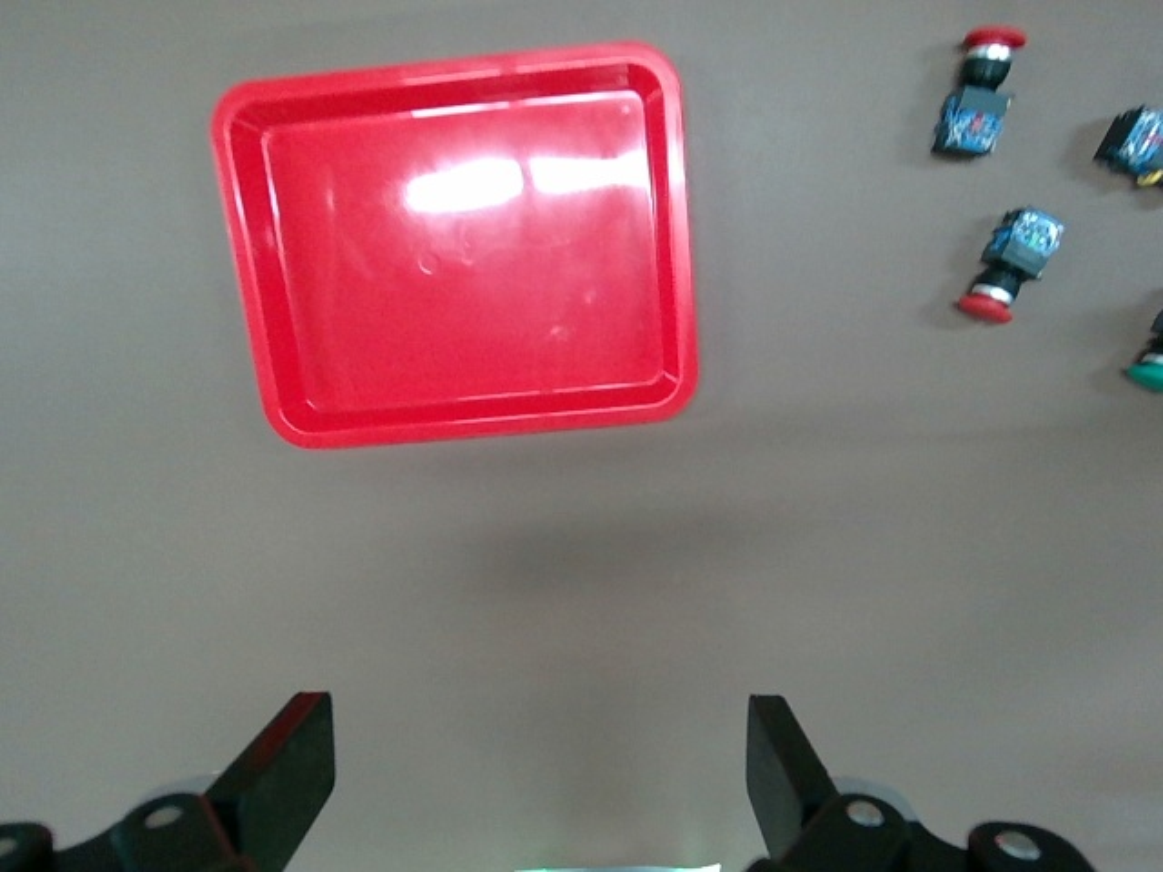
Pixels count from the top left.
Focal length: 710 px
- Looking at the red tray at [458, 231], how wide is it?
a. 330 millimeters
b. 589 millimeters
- a
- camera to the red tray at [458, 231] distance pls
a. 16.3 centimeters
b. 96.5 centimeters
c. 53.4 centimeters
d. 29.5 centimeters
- c
